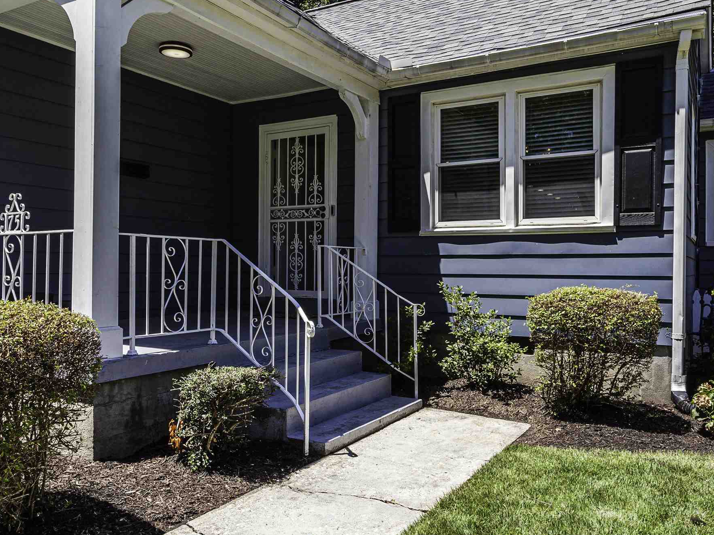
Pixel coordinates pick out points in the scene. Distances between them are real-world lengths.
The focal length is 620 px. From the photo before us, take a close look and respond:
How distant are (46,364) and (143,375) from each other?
1.41 meters

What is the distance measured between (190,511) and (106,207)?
6.31 feet

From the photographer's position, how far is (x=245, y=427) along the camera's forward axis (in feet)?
13.6

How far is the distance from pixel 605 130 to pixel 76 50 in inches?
176

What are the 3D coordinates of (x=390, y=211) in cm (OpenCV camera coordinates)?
(36, -60, 681)

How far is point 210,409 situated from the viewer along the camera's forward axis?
385 centimetres

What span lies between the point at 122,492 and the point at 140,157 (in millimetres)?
4267

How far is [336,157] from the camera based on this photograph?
7303 mm

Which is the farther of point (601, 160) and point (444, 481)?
point (601, 160)

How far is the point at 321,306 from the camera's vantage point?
22.1ft

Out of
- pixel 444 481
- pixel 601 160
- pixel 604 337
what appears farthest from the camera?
pixel 601 160

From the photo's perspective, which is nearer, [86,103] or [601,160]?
[86,103]

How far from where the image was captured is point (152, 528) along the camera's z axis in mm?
3076

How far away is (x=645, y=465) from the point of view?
4011 mm

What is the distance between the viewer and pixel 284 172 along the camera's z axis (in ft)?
25.1

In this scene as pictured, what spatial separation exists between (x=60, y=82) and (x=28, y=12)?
93 cm

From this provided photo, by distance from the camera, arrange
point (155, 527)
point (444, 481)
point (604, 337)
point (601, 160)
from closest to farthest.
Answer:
point (155, 527), point (444, 481), point (604, 337), point (601, 160)

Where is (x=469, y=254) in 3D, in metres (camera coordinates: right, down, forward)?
(1.16, -0.12, 6.41)

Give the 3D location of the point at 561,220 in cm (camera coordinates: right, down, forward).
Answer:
(197, -45, 602)

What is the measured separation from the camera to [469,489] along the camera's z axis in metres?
3.55

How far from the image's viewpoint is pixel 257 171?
7.73 m

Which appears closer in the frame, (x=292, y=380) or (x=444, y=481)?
(x=444, y=481)

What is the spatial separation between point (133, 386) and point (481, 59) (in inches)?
171
